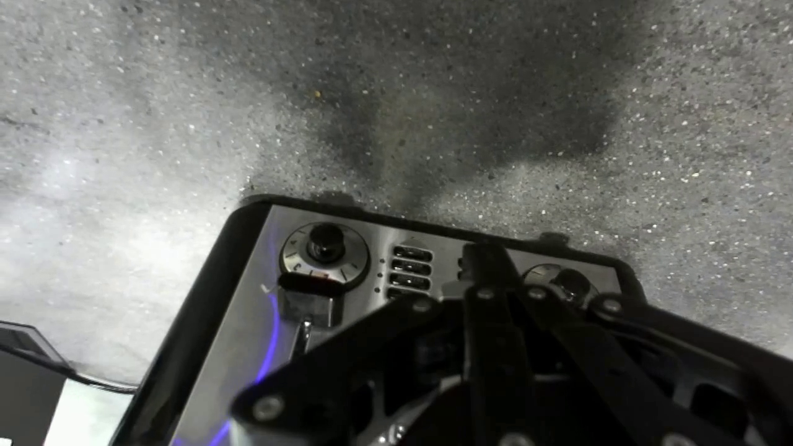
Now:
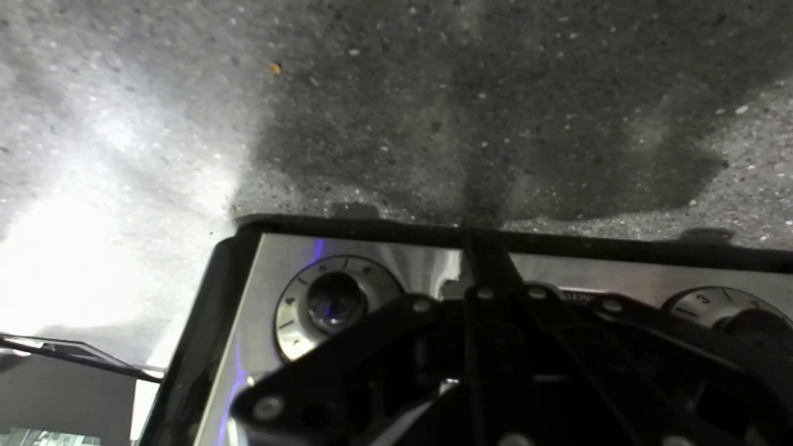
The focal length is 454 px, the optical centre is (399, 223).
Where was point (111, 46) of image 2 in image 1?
[222, 65]
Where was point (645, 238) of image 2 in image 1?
[519, 237]
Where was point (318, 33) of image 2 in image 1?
[348, 78]
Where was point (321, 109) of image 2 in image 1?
[336, 122]
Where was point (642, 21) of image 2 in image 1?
[510, 99]
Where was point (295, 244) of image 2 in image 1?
[295, 213]
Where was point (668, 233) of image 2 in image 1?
[532, 235]
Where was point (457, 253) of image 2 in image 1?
[403, 231]
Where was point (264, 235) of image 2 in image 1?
[273, 207]
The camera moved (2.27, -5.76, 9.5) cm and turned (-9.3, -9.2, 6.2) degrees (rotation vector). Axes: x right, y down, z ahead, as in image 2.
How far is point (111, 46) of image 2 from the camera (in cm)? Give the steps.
Match in image 1: (222, 65)
Lens distortion: small
With the camera's turn undone = (222, 65) rotated by (9.3, 9.2, -6.2) degrees = (273, 5)
Parallax in x = 273 - 111 = 162 px
Pixels from centre = 273 - 399 = -126 px
Depth = (focal length * move right - pixels from centre * move ahead) / parallax = (454 * 2.27 - (-126) * 9.5) / 162 = (1030.58 - (-1197)) / 162 = 2227.58 / 162 = 13.8 cm
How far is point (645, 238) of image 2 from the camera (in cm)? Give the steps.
Match in image 1: (519, 237)
Lens distortion: small
With the camera's turn undone = (519, 237) rotated by (9.3, 9.2, -6.2) degrees = (600, 143)
Parallax in y = 143 - 238 = -95 px
Pixels from centre = 143 - 223 = -80 px
Depth = (focal length * move down - pixels from centre * move ahead) / parallax = (454 * (-5.76) - (-80) * 9.5) / (-95) = (-2615.04 - (-760)) / (-95) = -1855.04 / (-95) = 19.5 cm
